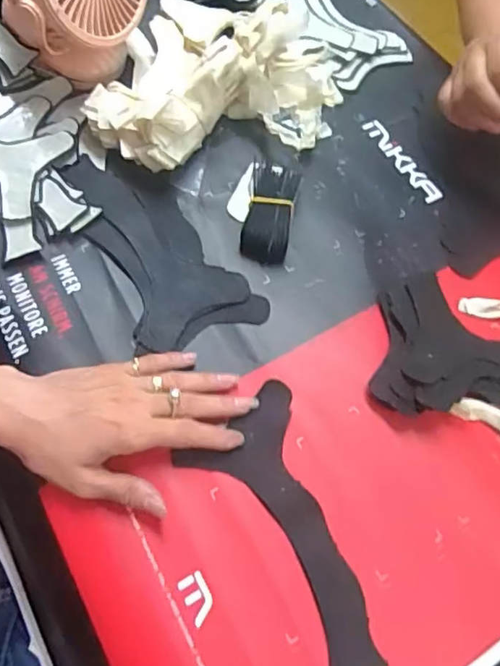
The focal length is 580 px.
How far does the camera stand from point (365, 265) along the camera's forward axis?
0.493m

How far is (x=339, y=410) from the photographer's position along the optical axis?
447 millimetres

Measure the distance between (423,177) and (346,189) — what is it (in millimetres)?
75

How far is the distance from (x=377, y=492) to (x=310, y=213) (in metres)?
0.232

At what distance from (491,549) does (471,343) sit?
0.143 metres

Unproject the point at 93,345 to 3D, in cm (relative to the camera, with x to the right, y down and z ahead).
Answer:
(-12.0, 0.8, 43.8)

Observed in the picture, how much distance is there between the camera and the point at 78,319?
0.448 metres

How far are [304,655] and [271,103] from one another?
415mm

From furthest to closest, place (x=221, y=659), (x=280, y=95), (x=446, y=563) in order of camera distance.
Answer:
(x=280, y=95), (x=446, y=563), (x=221, y=659)

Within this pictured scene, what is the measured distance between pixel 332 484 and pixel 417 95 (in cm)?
38.3

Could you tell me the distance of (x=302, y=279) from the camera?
48.5 centimetres

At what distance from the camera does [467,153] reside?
554mm

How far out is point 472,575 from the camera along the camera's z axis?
1.373ft

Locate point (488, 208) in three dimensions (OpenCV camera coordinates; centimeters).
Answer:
(21.3, -11.5, 53.4)

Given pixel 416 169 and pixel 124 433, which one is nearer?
pixel 124 433

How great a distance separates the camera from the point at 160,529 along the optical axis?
1.314 feet

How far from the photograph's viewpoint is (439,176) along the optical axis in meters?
0.543

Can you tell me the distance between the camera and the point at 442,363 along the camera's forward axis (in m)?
0.448

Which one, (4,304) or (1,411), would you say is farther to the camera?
(4,304)

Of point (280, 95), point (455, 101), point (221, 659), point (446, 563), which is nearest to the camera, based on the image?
point (221, 659)

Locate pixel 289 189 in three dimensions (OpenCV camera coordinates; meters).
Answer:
(0.032, -0.120, 0.473)

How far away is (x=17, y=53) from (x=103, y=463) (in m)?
0.363

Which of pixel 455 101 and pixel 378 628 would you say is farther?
pixel 455 101
